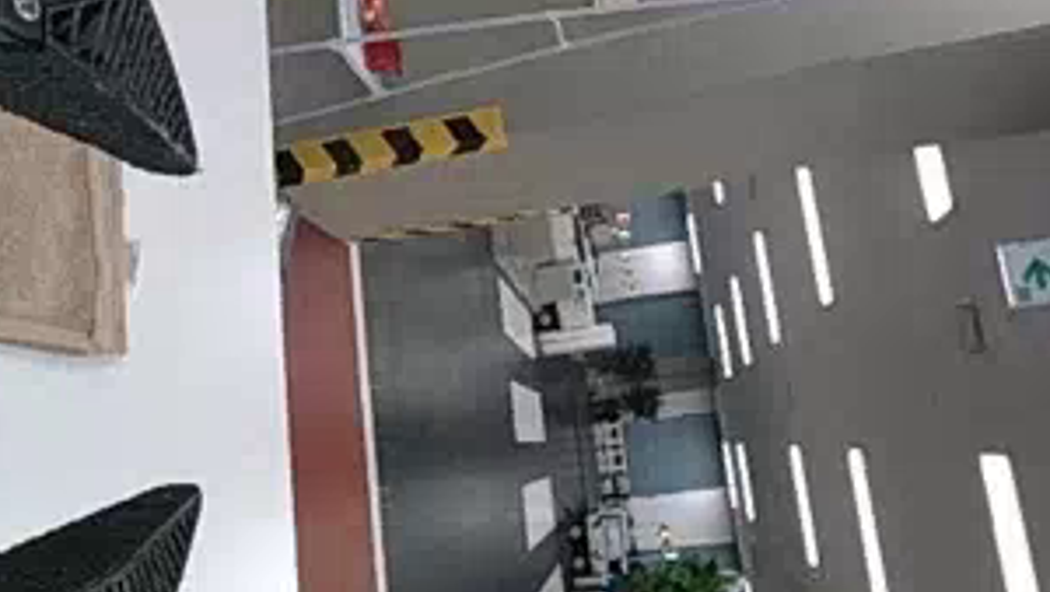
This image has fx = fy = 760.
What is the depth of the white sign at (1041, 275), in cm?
271.4
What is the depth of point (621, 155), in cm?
242.3
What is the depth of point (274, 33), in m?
2.374
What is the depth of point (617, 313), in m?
13.528
